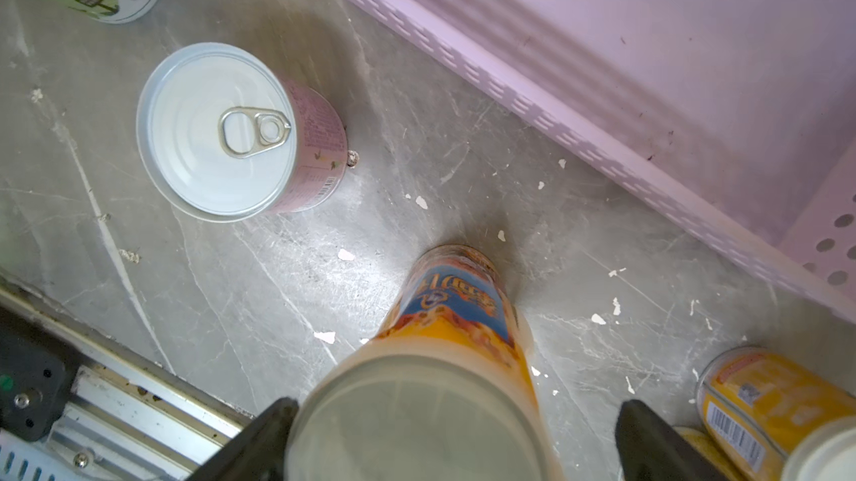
Q1. How far must I translate sideways so my jaws align with the tall can at (240,135)? Tell me briefly.
A1. Probably 10 centimeters left.

Q2. With 4 centimeters more along my pointing direction, would I still be short of the tall can at (240,135)?
A2. Yep.

